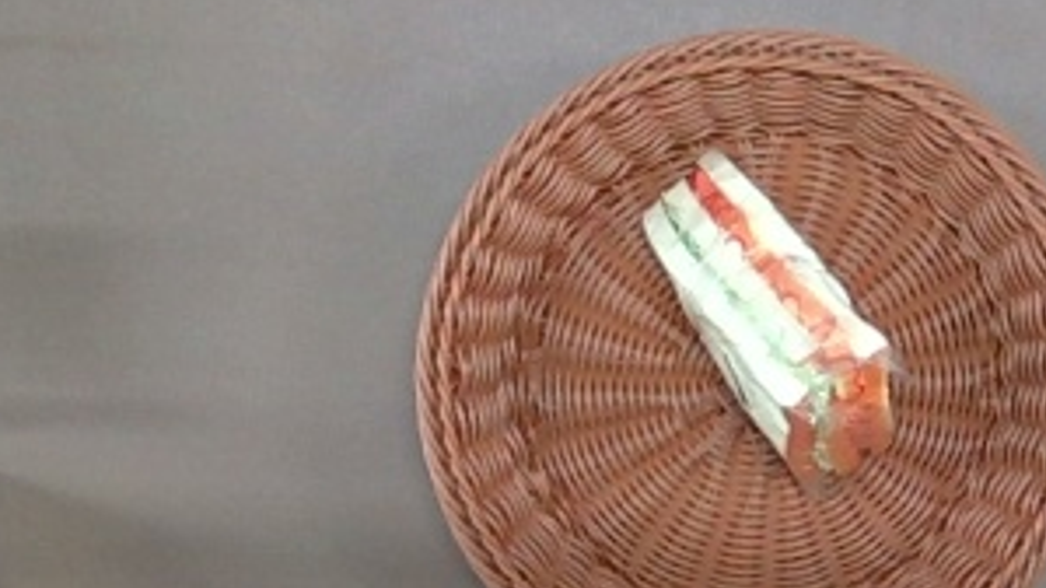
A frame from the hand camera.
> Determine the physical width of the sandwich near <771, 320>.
about 5.7 cm
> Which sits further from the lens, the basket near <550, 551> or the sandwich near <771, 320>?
the basket
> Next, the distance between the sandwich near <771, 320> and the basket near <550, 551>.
about 16.6 cm
